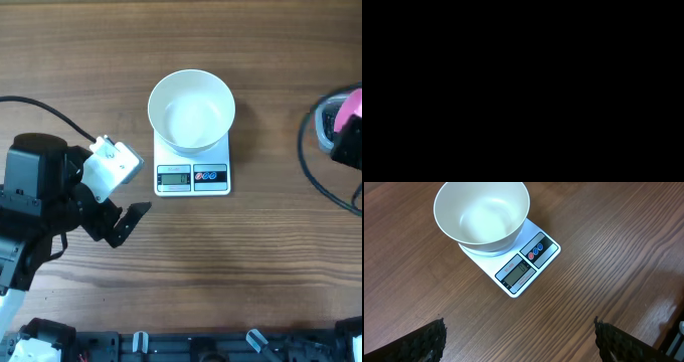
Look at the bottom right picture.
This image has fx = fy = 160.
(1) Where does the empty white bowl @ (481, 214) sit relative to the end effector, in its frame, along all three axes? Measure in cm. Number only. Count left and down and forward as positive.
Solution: 9.1, -3.2, 29.3
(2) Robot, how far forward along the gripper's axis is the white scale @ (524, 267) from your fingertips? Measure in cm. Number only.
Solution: 23.2
